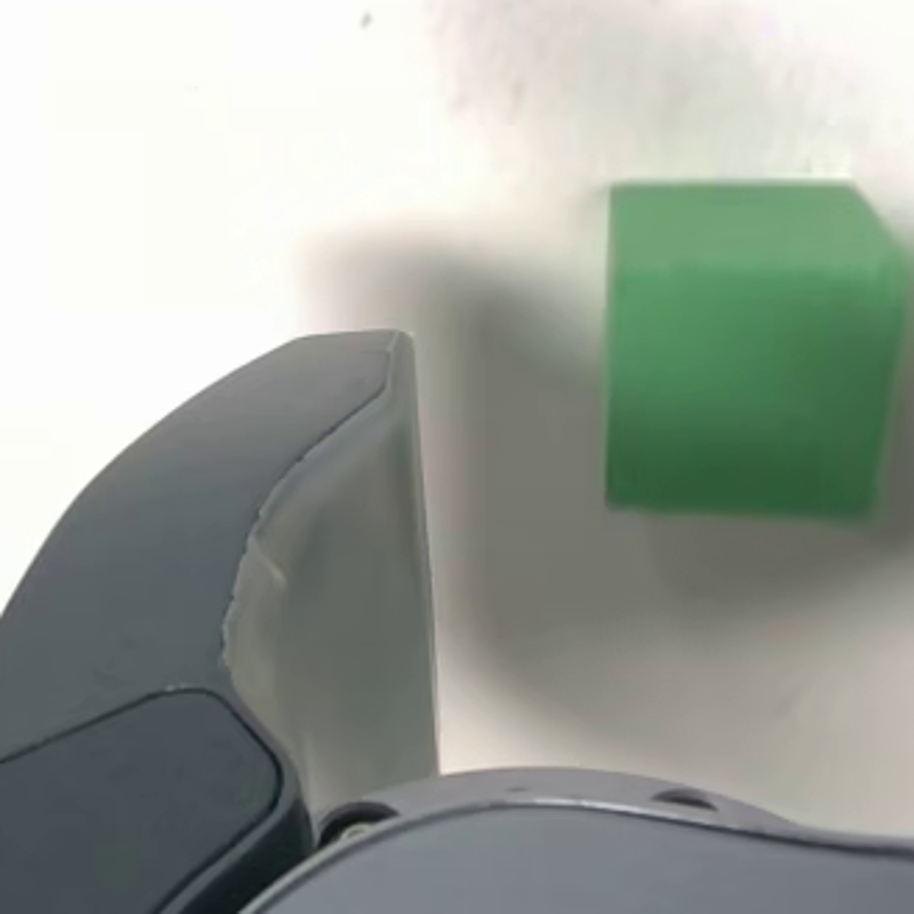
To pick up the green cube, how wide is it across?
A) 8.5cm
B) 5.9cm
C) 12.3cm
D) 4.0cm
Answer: D
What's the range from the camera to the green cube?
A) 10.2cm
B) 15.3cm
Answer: B
